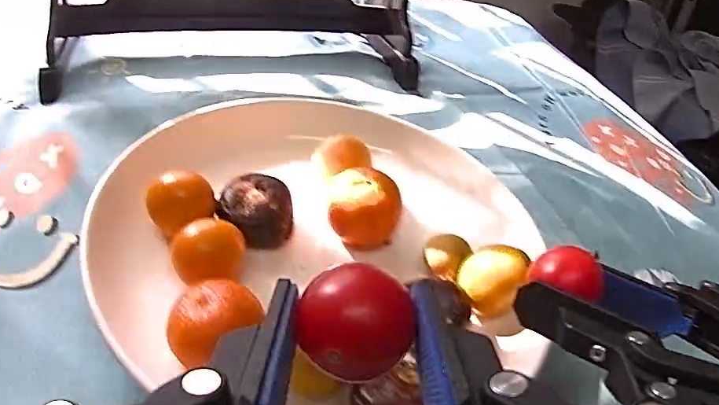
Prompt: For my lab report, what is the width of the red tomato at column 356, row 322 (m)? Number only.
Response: 0.028

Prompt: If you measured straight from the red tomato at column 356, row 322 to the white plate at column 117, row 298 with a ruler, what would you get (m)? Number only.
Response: 0.147

